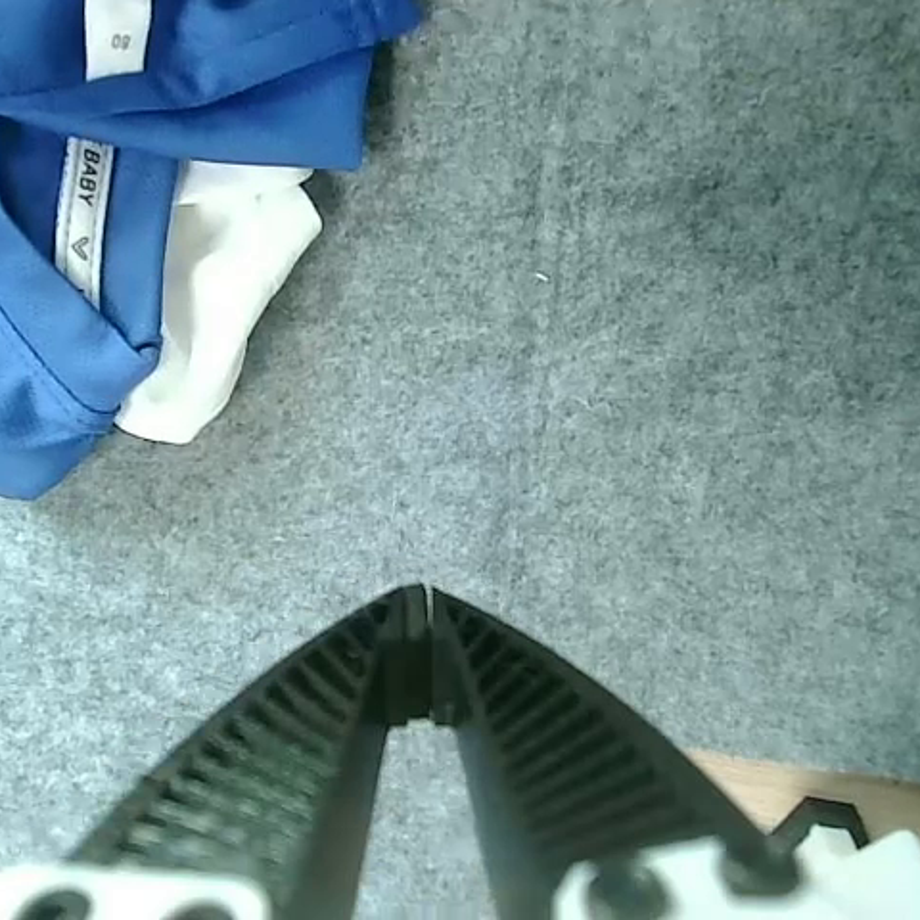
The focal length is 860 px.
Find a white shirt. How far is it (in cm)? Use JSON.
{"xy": [223, 286], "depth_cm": 22.2}
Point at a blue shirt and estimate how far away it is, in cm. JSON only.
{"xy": [23, 232], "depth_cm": 20.0}
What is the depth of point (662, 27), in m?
0.214
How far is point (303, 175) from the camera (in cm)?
22.3
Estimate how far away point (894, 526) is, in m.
0.228
